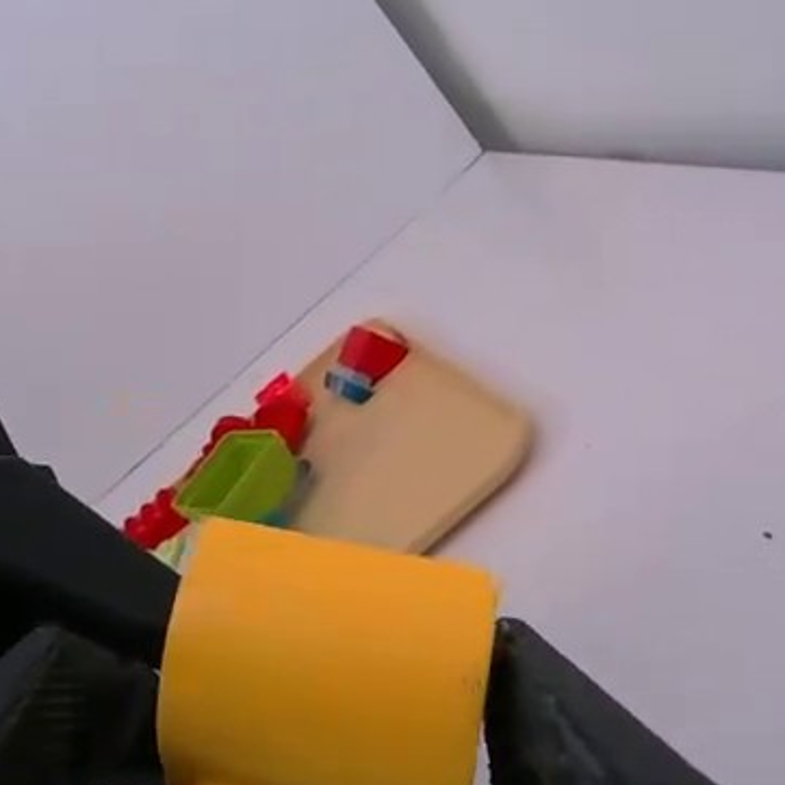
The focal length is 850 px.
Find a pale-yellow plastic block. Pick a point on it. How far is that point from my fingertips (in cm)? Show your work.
Where the fingertips would meet: at (277, 669), depth ≈ 9.5 cm
Pale-yellow plastic block: at (324, 662), depth ≈ 8.3 cm
Forward = object depth - fingertip depth = 8.3 - 9.5 = -1.2 cm
Right of the fingertips ≈ 0.4 cm
Down from the fingertips ≈ -0.5 cm
Total distance = √(forward² + right² + down²) = √((-1.2)² + 0.4² + (-0.5)²) = 1.4 cm
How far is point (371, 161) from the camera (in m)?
0.762
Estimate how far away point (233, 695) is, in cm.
8.5
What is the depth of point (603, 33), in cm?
54.1
